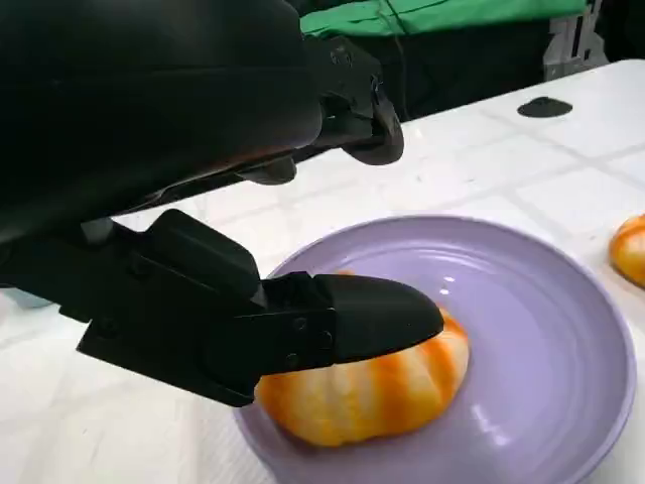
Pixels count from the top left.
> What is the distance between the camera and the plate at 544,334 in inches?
About 8.4 inches.
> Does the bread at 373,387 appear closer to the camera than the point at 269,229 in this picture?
Yep.
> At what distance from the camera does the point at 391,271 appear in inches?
About 10.9 inches.
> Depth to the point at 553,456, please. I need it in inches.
About 6.3 inches.
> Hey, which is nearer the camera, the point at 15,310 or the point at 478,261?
The point at 478,261.
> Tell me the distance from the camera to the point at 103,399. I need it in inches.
About 9.3 inches.
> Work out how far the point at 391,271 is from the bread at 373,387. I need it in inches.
About 4.5 inches.
